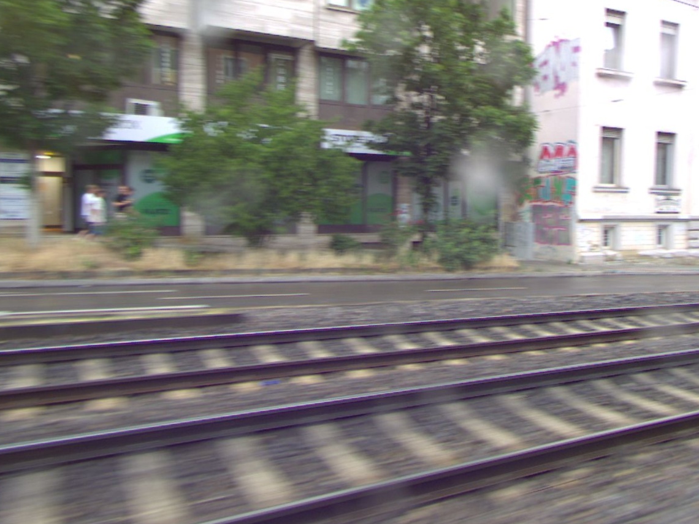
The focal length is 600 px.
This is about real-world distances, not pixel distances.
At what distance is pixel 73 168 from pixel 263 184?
8048mm

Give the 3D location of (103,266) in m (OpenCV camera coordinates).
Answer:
(-5.47, 0.09, 13.80)

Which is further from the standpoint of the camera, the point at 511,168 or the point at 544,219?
the point at 511,168

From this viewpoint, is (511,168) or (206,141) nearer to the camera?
(206,141)

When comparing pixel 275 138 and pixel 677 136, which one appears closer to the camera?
pixel 275 138

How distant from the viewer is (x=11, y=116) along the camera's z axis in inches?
592

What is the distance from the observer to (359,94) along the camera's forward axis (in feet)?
73.7

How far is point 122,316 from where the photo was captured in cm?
784

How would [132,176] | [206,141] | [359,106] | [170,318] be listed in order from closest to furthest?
[170,318] < [206,141] < [132,176] < [359,106]

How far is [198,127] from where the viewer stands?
14.0m

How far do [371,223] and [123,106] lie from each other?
10.1m

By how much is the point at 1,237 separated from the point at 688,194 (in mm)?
24649

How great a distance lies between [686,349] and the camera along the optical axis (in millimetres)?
7205

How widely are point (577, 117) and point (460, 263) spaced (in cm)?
826

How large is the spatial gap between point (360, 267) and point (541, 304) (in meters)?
7.03

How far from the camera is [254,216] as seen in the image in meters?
16.1

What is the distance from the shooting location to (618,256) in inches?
876

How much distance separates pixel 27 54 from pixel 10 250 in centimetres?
443

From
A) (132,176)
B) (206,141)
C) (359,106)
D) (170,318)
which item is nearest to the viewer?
(170,318)

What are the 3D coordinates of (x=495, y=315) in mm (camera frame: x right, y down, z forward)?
(2311, 809, 9450)

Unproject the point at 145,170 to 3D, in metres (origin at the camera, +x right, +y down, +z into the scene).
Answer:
(-6.50, -2.82, 19.59)

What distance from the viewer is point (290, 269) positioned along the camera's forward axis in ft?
51.7

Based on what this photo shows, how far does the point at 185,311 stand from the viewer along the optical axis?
8.27 meters
